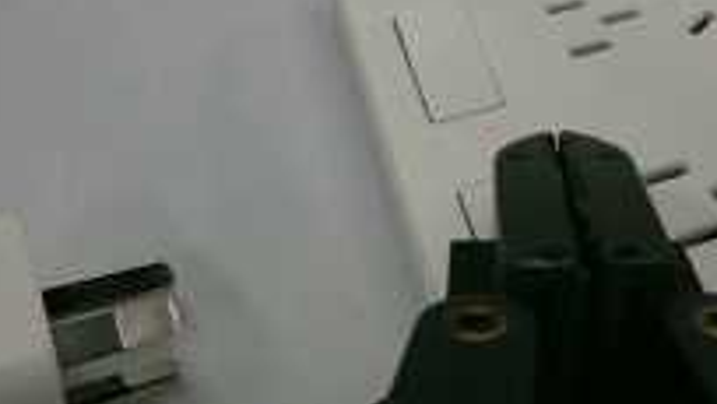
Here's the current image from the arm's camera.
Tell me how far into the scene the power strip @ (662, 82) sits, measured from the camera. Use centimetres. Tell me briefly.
Measured from the camera, the power strip @ (662, 82) is 13.0 centimeters away.

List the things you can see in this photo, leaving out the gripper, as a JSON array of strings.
["white power strip", "white plug with metal prongs", "pale grey surface"]

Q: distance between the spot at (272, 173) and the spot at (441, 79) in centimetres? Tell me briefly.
The 3D distance between the spot at (272, 173) and the spot at (441, 79) comes to 4.5 centimeters.

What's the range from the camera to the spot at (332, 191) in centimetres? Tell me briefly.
From the lens, the spot at (332, 191) is about 15.9 centimeters away.

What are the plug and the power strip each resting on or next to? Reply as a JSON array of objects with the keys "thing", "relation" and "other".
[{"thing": "plug", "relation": "to the left of", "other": "power strip"}, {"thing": "power strip", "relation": "on", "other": "pale grey surface"}]

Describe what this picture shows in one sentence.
A closed black gripper is in front of a white power strip on a pale grey surface, with the metal prongs of a white plug poking in from the left.

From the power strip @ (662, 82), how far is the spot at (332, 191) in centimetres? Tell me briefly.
The 3D distance between the power strip @ (662, 82) and the spot at (332, 191) comes to 6.9 centimeters.

